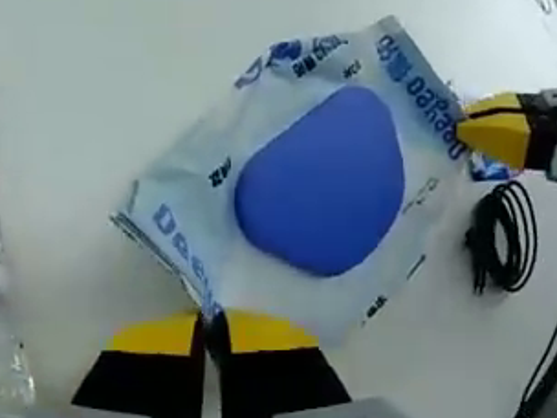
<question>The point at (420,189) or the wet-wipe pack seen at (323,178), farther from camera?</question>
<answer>the point at (420,189)</answer>
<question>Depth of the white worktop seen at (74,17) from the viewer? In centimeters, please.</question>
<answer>approximately 18.8cm</answer>
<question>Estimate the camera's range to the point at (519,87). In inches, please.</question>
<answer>approximately 20.2in</answer>
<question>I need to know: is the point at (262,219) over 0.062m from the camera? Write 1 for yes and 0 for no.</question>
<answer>1</answer>
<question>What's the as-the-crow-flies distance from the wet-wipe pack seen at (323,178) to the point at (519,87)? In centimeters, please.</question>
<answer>approximately 53.3cm</answer>
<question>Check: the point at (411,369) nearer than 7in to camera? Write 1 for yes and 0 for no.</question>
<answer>0</answer>
